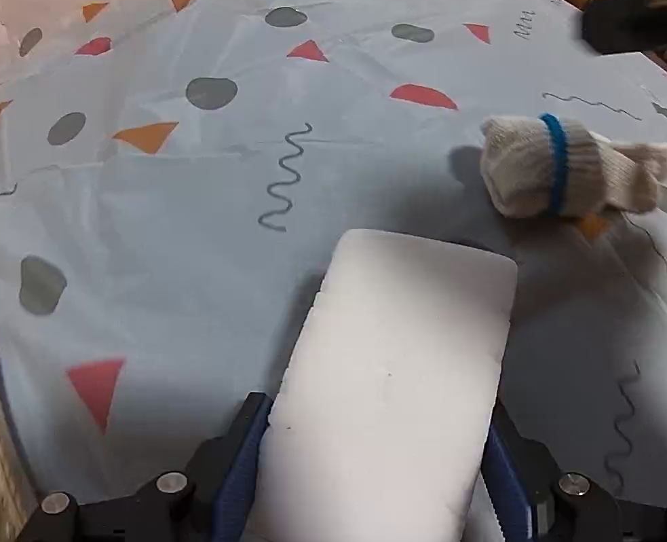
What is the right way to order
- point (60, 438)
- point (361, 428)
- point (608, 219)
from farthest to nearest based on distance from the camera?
point (608, 219) → point (60, 438) → point (361, 428)

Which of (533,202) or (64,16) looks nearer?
(533,202)

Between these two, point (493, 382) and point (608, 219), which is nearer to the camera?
point (493, 382)

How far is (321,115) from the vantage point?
219mm

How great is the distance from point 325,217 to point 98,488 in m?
0.145

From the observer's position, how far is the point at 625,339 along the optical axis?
16.0cm

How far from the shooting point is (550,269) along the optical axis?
17.7 centimetres

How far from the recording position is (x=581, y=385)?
0.148m

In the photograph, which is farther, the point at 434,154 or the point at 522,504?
the point at 434,154

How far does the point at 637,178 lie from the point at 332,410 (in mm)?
191

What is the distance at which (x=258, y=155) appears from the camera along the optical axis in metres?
0.200

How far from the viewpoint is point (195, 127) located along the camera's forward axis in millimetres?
209

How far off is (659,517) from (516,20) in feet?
1.310

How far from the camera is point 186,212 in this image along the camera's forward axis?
18.2cm

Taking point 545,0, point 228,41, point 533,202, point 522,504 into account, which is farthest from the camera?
point 545,0

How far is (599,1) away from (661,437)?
182 mm

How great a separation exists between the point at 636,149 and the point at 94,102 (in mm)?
321

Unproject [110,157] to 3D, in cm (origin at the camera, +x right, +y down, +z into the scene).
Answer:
(-12.1, -6.1, 19.6)

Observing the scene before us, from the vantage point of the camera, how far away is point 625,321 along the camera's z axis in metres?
0.164

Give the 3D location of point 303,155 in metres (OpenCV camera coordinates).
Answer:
(-0.015, -0.057, 0.202)

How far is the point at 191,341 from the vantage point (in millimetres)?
152

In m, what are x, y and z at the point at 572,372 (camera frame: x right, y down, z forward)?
(0.100, 0.042, 0.151)

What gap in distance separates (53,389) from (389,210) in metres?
0.165
